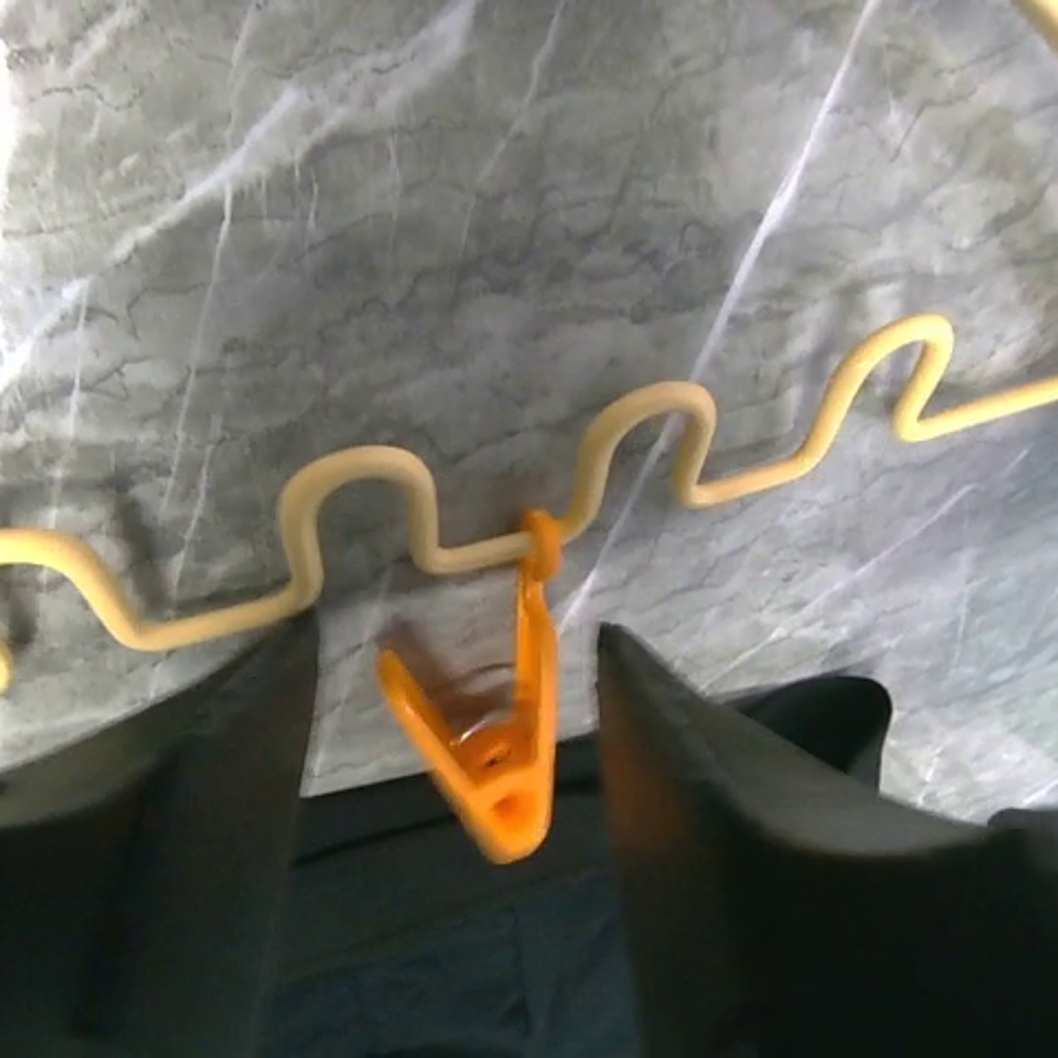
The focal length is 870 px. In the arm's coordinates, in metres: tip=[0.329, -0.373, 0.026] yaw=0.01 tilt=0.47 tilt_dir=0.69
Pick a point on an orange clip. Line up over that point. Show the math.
Orange clip: at (490, 772)
Spot straight below the gripper: (436, 598)
Offset right in the image ≈ 0.004 m
Offset up in the image ≈ -0.028 m
Image right, in the arm's axes = (cos(yaw), sin(yaw)) = (cos(0.01), sin(0.01)) = (1.000, 0.010)
Image up, in the arm's axes = (-sin(yaw), cos(yaw)) = (-0.010, 1.000)
Move = offset right × image right + offset up × image up = 0.004 × (1.000, 0.010) + (-0.028) × (-0.010, 1.000) = (0.004, -0.028) m
New position = tip + move = (0.329, -0.373) + (0.004, -0.028) = (0.333, -0.401) m
Length of the move = √(0.004² + (-0.028)²) = 0.028 m
Lined up already (within 0.02 m)? 0.028 ≥ 0.02, so no
